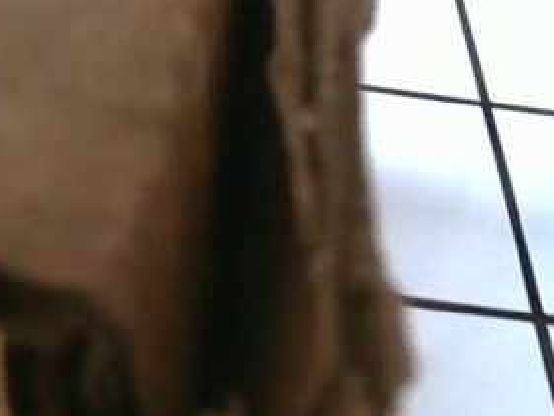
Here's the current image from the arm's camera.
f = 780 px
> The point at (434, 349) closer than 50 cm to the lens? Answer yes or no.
Yes
